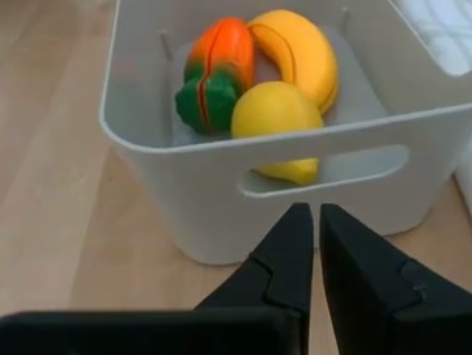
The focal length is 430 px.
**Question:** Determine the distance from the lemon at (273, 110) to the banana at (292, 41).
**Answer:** 6.4 cm

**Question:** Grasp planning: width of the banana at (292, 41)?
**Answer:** 3.2 cm

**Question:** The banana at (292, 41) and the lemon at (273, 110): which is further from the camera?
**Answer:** The banana

